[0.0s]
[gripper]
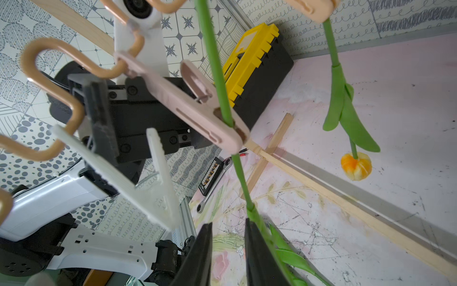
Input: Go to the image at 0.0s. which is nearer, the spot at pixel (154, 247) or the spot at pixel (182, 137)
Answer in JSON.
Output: {"answer": "spot at pixel (182, 137)"}
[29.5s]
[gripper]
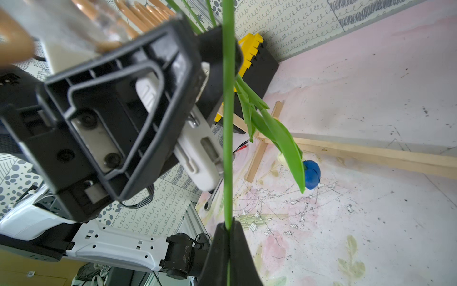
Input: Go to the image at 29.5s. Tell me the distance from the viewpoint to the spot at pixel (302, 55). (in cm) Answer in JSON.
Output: {"answer_cm": 59.2}
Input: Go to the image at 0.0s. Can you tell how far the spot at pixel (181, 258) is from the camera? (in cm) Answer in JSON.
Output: {"answer_cm": 46.7}
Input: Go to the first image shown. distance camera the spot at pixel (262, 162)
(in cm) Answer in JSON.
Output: {"answer_cm": 46.8}
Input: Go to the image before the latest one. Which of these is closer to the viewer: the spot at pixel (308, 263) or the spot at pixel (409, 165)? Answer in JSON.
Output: {"answer": "spot at pixel (409, 165)"}
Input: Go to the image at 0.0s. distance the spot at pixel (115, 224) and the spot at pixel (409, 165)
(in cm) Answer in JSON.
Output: {"answer_cm": 90.6}
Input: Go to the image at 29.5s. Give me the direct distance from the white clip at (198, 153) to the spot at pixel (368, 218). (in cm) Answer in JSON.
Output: {"answer_cm": 31.3}
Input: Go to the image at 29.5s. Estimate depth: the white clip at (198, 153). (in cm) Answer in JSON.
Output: {"answer_cm": 8.1}
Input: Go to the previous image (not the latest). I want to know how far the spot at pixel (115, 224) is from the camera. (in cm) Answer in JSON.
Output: {"answer_cm": 66.7}
